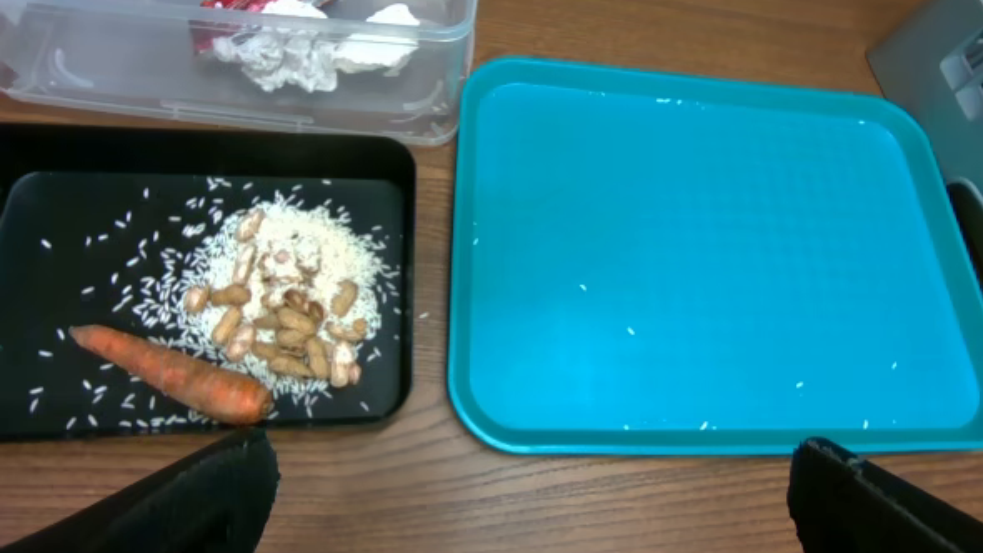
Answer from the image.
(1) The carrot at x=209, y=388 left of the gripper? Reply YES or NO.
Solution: YES
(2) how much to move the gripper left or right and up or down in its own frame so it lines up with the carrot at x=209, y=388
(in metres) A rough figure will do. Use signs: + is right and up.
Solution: (-0.18, -0.12)
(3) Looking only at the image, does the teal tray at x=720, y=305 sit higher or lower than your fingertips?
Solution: higher
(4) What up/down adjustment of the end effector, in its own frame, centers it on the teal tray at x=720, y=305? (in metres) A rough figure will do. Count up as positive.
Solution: -0.13
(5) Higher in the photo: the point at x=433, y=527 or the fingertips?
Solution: the fingertips
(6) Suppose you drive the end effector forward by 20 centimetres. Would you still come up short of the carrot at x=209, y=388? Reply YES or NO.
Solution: NO
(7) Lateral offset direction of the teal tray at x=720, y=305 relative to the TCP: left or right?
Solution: right
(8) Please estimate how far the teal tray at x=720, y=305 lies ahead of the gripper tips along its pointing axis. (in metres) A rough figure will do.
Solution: 0.27
